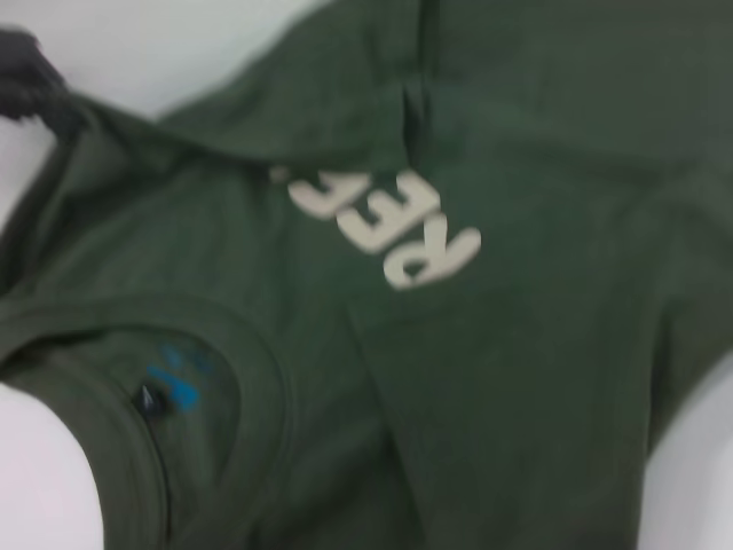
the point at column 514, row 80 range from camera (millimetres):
431
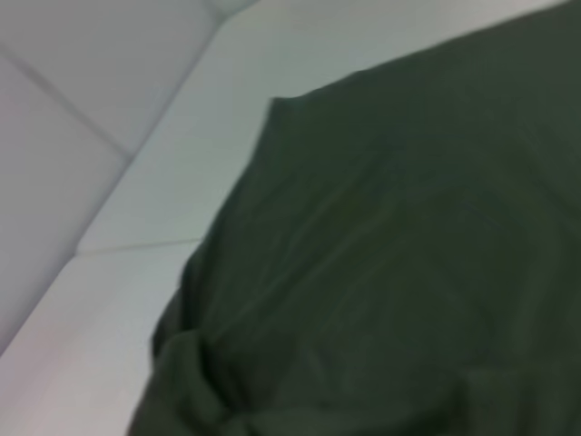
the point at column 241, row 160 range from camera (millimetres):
694
